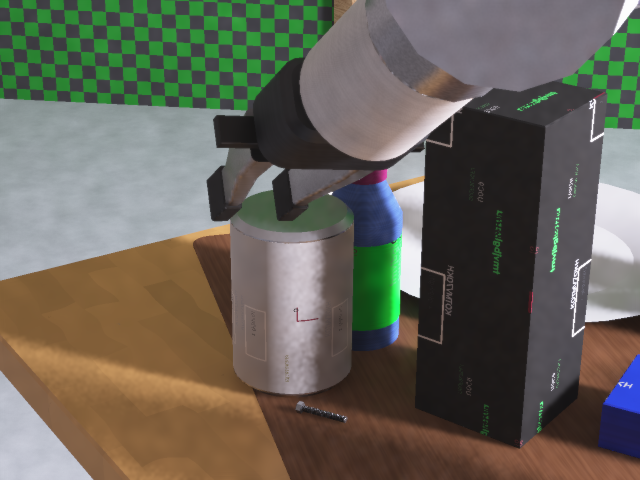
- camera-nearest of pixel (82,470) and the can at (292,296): can at (292,296)
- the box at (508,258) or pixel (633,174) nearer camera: box at (508,258)
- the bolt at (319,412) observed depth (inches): 32
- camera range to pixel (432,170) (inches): 30
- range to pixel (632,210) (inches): 42
